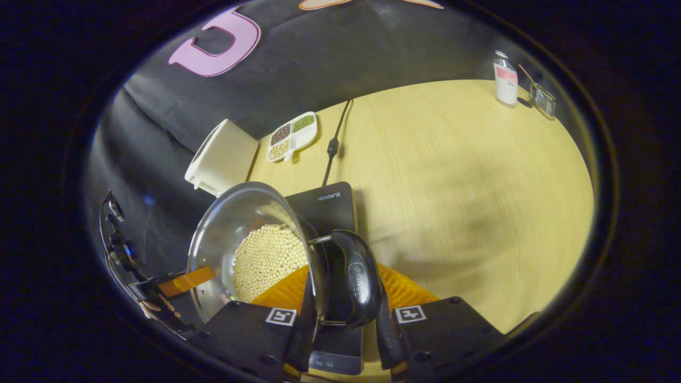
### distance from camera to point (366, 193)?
266 millimetres

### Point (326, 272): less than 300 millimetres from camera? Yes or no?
yes

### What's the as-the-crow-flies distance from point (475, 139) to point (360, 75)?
322 millimetres

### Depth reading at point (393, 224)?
225 millimetres

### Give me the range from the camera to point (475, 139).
217 millimetres

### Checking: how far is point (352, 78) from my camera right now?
340 millimetres

